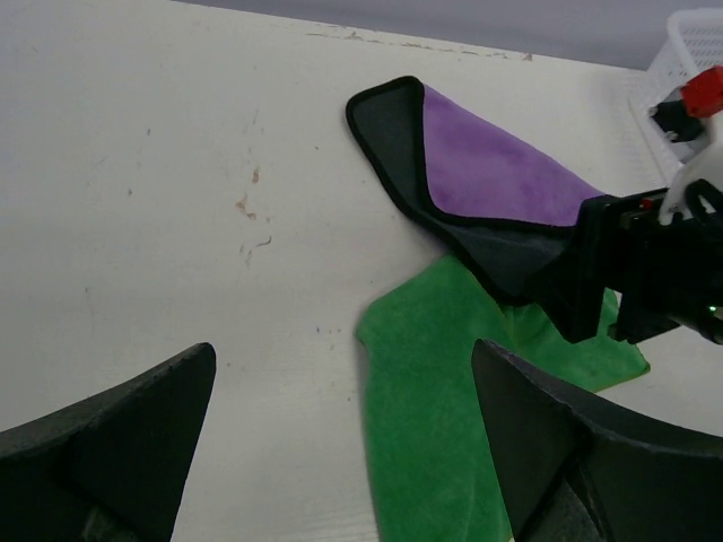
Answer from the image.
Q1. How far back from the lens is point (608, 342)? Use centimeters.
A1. 45 centimetres

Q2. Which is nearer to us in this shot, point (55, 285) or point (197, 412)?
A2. point (197, 412)

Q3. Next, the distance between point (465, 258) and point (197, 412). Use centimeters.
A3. 32 centimetres

